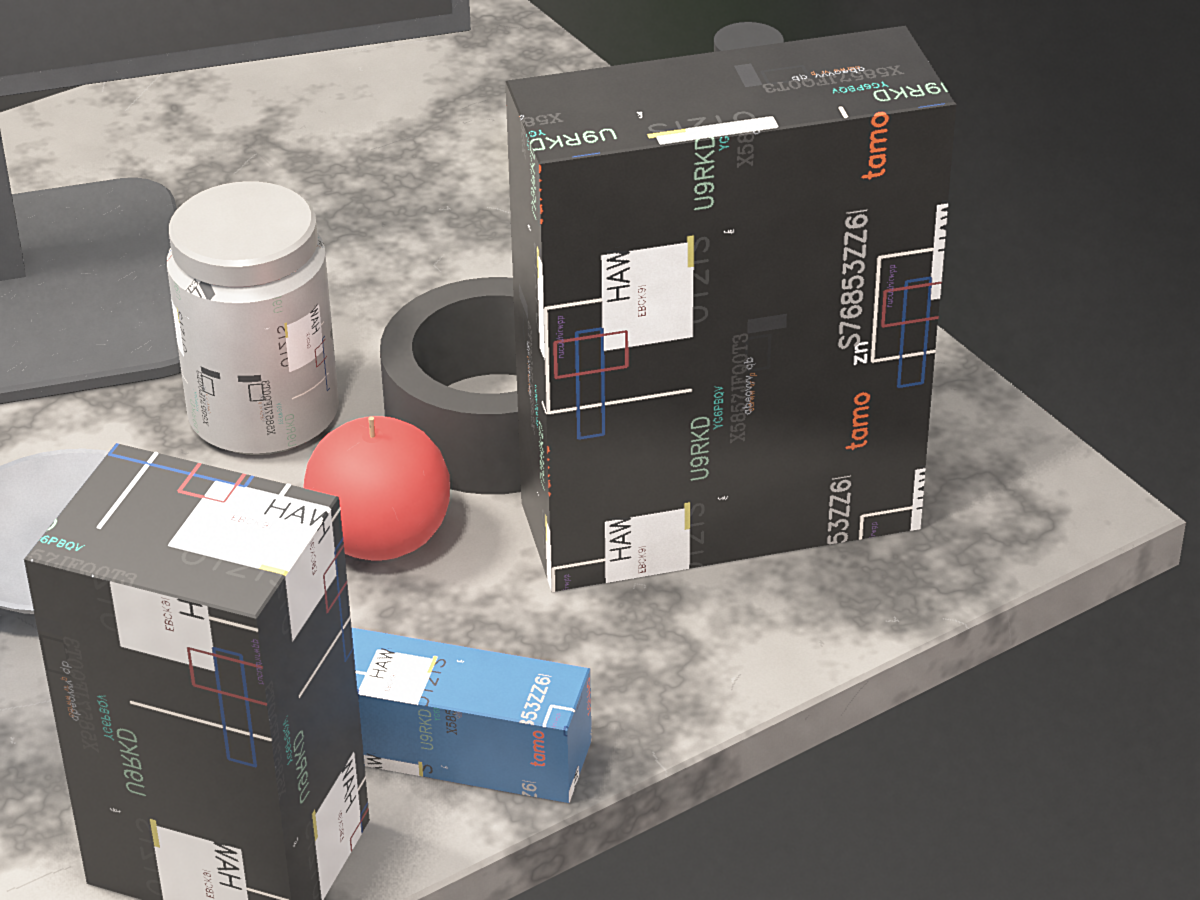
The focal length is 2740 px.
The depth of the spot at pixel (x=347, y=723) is 1.064 m.
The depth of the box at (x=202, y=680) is 0.985 m.
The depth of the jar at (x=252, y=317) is 1.237 m.
